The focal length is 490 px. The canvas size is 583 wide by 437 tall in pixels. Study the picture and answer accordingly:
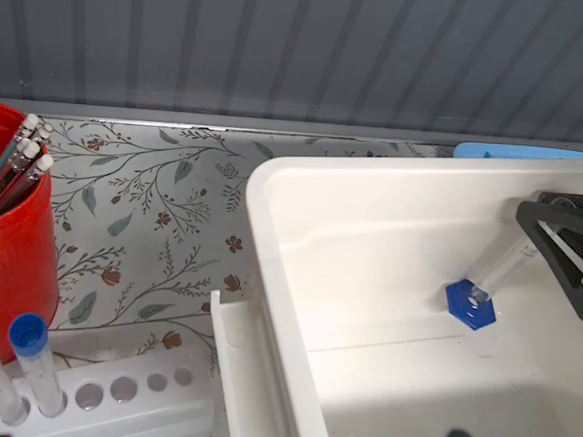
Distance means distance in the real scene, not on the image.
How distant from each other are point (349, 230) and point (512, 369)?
0.740 feet

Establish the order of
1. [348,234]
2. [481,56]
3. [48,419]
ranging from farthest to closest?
[481,56] → [348,234] → [48,419]

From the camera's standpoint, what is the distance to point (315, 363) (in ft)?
1.39

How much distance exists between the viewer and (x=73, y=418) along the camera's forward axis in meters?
0.30

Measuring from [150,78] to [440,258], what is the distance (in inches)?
13.68

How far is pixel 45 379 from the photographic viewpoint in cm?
24.2

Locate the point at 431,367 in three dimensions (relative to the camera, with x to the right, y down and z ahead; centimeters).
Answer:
(11.7, 11.9, 45.9)

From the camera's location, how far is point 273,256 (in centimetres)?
25.8

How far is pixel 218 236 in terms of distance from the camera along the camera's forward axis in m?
0.47

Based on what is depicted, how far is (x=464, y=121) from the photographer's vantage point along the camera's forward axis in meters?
0.70

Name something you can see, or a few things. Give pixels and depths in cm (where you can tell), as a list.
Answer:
- white test-tube rack (131,418): 31.3 cm
- slim clear plastic cylinder (504,264)

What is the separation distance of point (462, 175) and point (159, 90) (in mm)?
347

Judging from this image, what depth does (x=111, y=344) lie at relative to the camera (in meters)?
0.38

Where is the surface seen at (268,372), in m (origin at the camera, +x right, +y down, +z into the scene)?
(-0.013, 0.069, 0.247)

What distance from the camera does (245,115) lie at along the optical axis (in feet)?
2.00

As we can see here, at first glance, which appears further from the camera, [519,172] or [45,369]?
[519,172]

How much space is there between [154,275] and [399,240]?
20.5cm

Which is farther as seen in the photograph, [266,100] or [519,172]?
[266,100]
